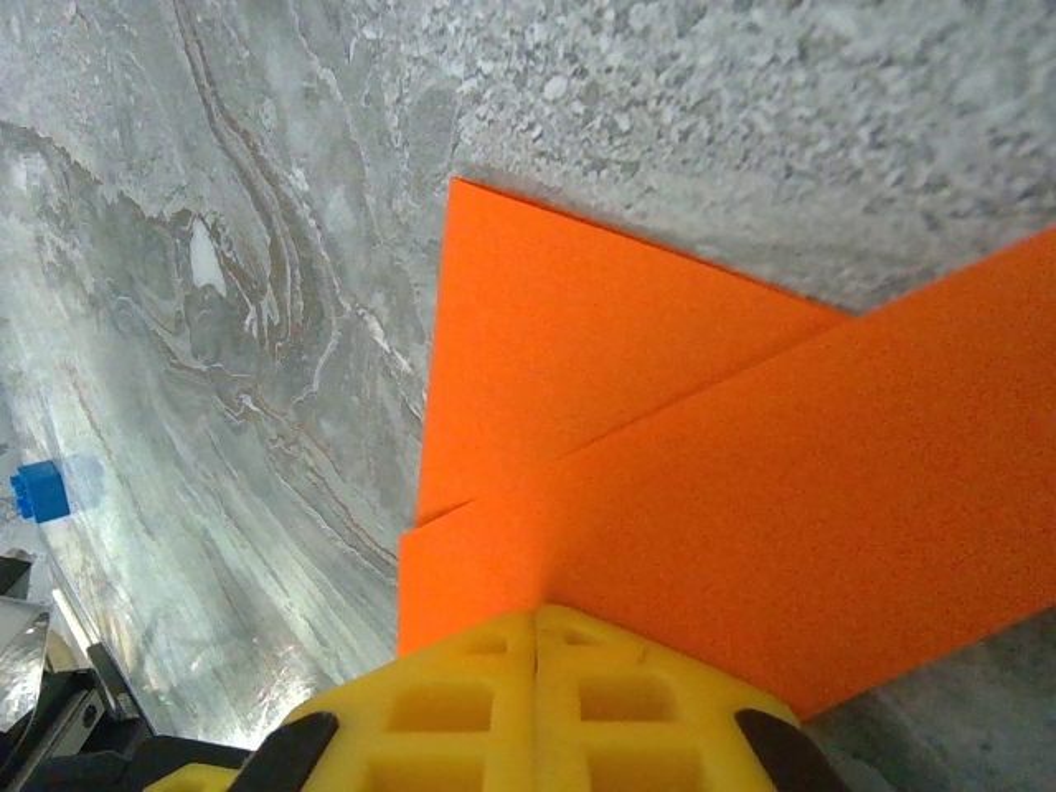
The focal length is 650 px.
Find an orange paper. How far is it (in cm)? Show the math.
Position in the image: (830, 518)
Edges: (706, 390), (845, 696)
Size in pixels = sqrt((845 - 706)^2 + (696 - 390)^2) = 336 px
Actual size: about 3.3 cm
Distance from the camera = focal length * actual size / size in pixels = 650 * 3.3 / 336 = 6.4 cm
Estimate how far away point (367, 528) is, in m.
0.13
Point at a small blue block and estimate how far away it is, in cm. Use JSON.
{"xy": [38, 485], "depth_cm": 42.2}
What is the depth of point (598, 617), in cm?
8.2
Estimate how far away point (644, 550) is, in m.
0.07
